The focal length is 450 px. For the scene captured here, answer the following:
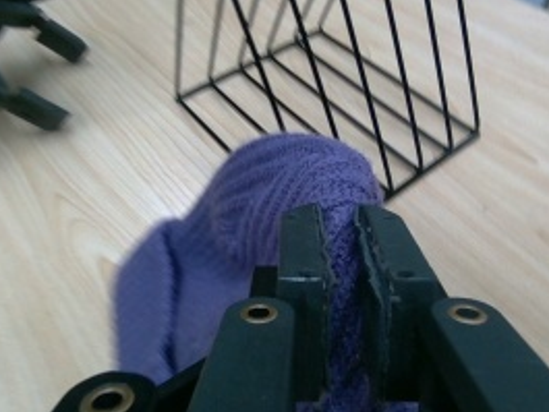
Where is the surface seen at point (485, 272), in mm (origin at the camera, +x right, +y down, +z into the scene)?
(130, 41, 269)

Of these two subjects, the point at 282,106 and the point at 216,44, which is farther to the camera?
the point at 216,44

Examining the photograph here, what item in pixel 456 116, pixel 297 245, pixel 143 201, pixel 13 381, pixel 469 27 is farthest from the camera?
pixel 469 27

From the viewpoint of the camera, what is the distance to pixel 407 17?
1.452 feet

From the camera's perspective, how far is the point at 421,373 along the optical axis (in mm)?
74

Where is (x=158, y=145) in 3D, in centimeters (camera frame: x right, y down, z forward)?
(-9.0, -4.7, 35.8)

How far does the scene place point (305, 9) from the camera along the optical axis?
1.415 feet

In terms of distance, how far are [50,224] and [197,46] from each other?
8.59 inches

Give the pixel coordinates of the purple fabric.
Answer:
[276,187]

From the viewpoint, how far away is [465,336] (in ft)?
0.203

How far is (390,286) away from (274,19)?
0.430m

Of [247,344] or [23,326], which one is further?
[23,326]

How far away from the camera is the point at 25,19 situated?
15.11 inches

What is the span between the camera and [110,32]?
0.462 meters

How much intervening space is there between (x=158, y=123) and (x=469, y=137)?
245mm

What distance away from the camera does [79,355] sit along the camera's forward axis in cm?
26.0

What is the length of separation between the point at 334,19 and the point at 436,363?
1.432 feet

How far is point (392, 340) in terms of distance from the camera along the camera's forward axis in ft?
0.248
